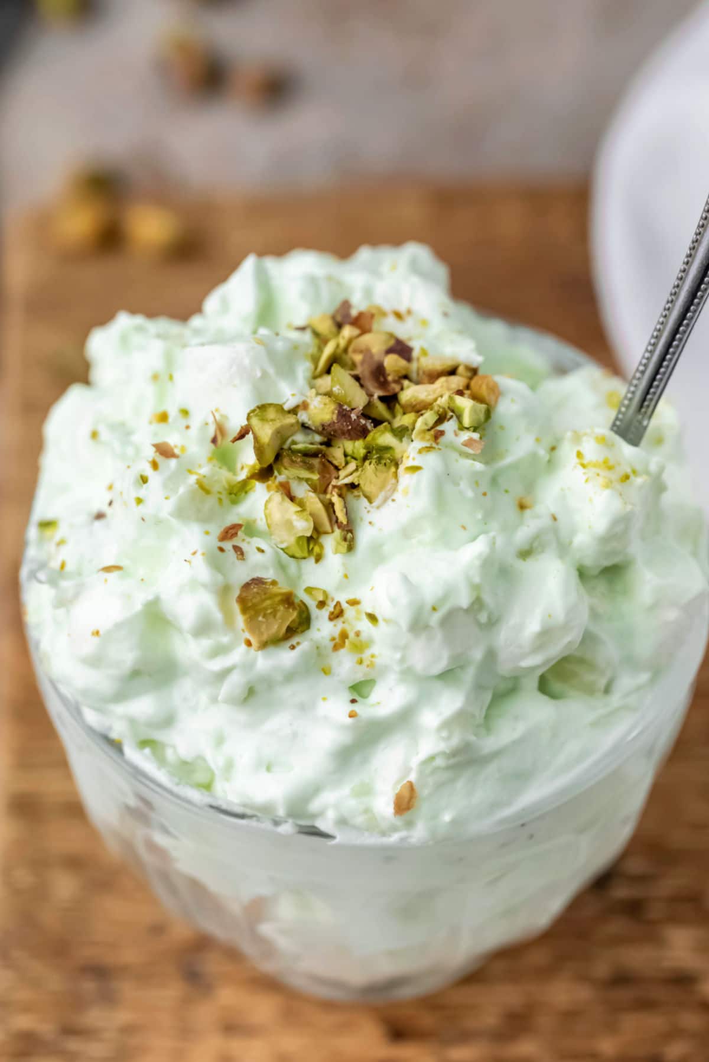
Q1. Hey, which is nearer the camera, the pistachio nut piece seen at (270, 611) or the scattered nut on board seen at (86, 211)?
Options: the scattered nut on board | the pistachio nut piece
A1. the pistachio nut piece

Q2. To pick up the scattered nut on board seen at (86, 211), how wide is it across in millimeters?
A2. 12 millimeters

